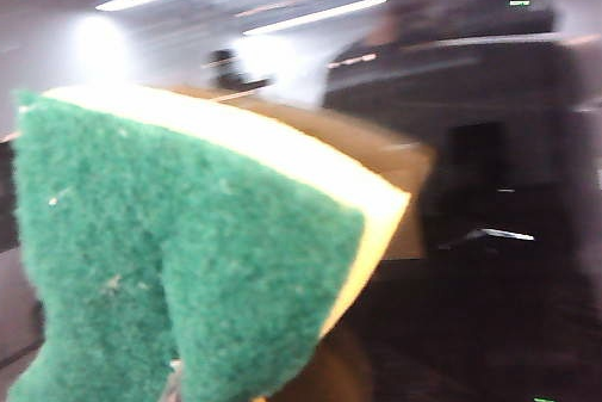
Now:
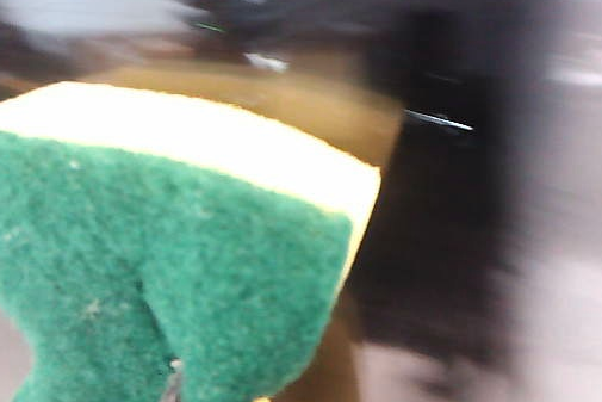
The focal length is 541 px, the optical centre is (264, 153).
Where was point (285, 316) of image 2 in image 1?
moved
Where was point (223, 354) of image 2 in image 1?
moved
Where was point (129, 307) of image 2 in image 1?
moved
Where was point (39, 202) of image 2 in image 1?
moved
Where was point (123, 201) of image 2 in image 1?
moved
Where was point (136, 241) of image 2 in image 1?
moved
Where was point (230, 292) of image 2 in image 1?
moved
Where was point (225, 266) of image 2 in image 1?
moved
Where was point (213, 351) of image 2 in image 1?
moved
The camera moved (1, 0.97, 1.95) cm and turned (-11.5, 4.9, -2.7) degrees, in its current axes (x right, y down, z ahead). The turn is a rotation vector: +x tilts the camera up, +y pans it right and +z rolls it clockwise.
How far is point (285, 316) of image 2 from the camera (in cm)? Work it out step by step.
Same point in image 1: it moved, so can't triangulate
Depth ~ 9.1 cm
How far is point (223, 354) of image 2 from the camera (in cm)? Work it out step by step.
Same point in image 1: it moved, so can't triangulate
Depth ~ 9.1 cm
